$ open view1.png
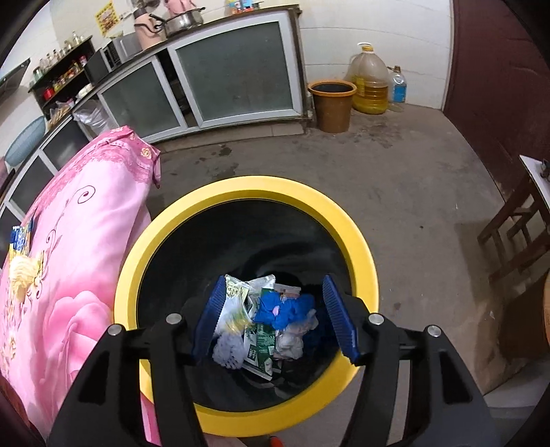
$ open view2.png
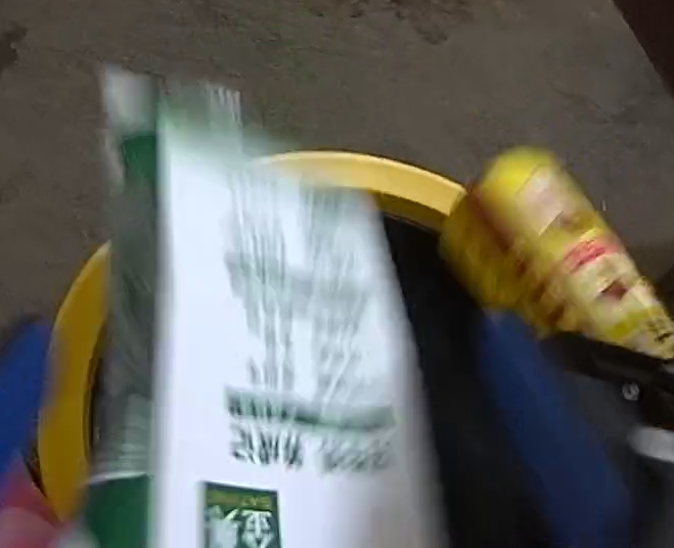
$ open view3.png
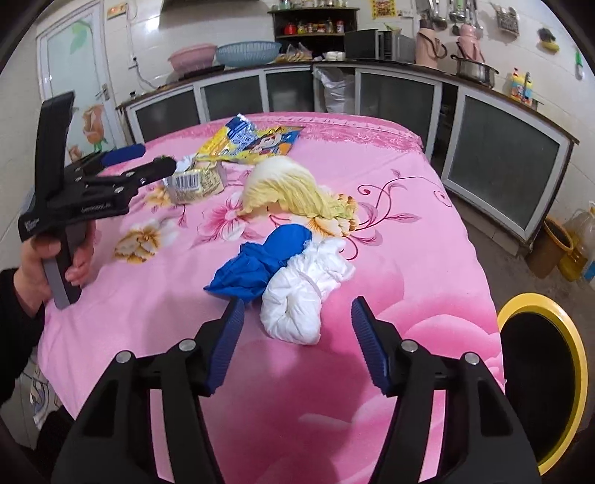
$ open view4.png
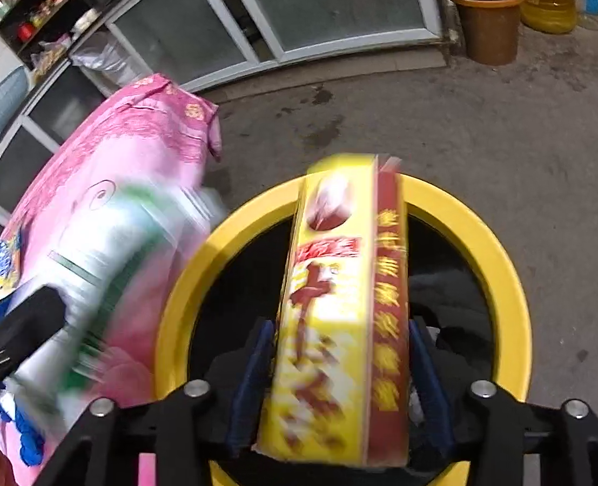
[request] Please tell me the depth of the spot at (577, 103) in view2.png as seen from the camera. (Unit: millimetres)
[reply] 1296 mm
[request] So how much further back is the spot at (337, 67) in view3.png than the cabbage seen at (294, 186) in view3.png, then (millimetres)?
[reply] 1048 mm
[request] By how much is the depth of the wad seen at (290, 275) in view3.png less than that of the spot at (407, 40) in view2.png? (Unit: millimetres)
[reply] 1062 mm
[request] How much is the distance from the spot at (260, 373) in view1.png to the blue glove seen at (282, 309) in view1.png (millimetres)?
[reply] 120 mm
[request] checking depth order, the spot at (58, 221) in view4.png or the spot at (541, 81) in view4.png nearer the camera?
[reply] the spot at (58, 221) in view4.png
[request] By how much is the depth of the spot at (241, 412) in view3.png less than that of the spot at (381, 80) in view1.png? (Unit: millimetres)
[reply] 894 mm
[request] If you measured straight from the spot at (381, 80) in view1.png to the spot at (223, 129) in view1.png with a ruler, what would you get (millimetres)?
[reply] 1064 mm
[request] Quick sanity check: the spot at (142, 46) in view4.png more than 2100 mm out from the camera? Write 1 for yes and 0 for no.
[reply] 0
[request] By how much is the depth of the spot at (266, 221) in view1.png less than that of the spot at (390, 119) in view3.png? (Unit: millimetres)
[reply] 927 mm
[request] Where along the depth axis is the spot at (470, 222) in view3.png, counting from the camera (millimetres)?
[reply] 1016 mm
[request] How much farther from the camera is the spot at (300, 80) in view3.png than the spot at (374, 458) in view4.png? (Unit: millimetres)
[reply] 1379 mm
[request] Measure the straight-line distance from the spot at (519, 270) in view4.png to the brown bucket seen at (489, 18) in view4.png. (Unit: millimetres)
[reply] 780 mm
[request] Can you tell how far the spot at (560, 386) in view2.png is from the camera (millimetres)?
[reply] 98 mm
